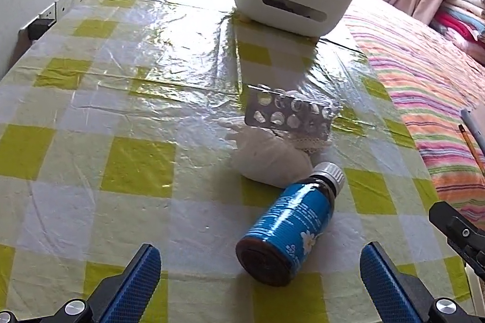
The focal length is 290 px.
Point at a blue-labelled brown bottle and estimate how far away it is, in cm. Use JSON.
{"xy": [289, 228], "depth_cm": 17.8}
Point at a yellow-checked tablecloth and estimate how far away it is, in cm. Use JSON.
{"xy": [71, 129], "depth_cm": 21.4}
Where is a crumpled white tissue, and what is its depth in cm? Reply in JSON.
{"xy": [270, 159], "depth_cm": 23.2}
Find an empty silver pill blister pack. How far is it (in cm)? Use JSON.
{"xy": [289, 111], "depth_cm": 24.5}
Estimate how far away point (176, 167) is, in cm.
23.0
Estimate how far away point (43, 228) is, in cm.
15.9
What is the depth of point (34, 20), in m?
0.457
